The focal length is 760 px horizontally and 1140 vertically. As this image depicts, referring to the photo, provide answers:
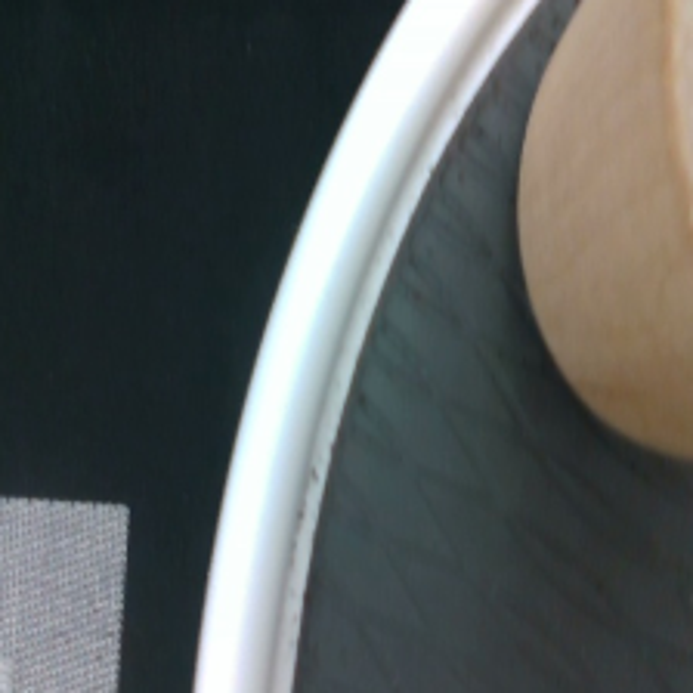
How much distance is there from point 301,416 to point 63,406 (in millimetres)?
217

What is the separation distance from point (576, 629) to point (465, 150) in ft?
0.204

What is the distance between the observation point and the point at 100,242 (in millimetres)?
323

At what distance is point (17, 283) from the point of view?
32.2cm

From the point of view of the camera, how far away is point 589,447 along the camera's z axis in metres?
0.141

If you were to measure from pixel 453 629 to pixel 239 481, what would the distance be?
0.043 meters

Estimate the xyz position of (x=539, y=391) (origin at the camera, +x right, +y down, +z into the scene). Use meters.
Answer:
(0.034, 0.005, 0.141)

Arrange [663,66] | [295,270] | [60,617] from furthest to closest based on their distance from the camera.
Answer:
[60,617] > [295,270] > [663,66]

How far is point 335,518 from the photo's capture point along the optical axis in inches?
5.45

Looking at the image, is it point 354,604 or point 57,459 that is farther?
point 57,459

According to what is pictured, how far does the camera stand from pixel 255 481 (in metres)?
0.129

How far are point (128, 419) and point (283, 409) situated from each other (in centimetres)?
20.4

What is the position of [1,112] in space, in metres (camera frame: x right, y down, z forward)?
(-0.152, -0.067, 0.327)

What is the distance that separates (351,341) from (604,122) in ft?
0.194

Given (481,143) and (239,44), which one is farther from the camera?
(239,44)

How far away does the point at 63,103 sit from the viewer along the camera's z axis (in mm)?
328

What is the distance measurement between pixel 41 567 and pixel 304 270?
0.746 ft

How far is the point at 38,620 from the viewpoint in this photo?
1.018 feet

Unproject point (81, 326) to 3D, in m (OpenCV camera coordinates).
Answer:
(-0.115, -0.006, 0.320)

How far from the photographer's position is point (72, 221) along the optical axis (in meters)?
0.324

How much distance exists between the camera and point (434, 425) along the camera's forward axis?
14.0 cm

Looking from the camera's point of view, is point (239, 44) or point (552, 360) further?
point (239, 44)

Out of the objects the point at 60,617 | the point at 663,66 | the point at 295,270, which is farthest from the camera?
the point at 60,617
